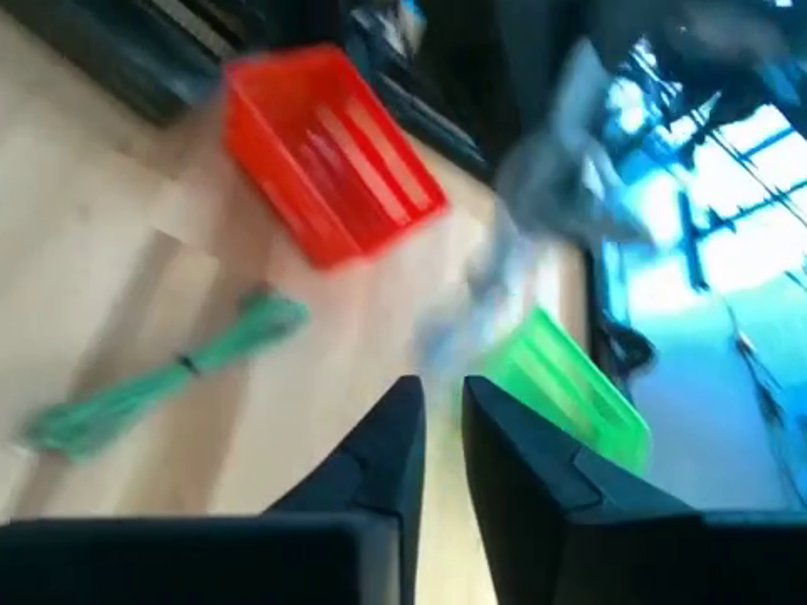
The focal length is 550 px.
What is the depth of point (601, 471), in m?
0.067
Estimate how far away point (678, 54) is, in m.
0.190
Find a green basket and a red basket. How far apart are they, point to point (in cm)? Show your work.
Green basket: pixel (538, 363), depth ≈ 46.3 cm
Red basket: pixel (316, 143), depth ≈ 43.6 cm
Offset in the image plane ≈ 25.8 cm
Depth offset = 46.3 - 43.6 = 2.7 cm
Straight-line distance = √(offset in the image plane² + depth offset²) = √(25.8² + 2.7²) = 25.9 cm
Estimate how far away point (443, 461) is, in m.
0.396
